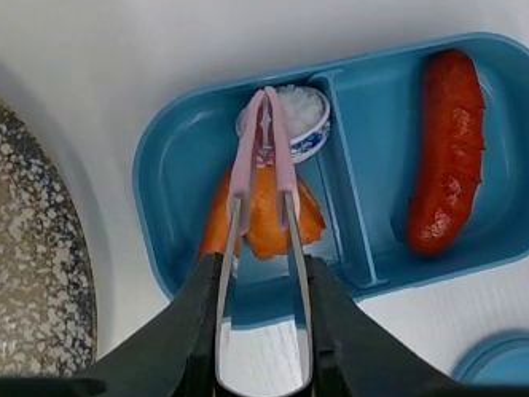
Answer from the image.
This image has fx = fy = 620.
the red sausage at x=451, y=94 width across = 0.027 m
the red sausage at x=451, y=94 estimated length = 0.094 m
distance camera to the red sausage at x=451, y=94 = 0.283 m
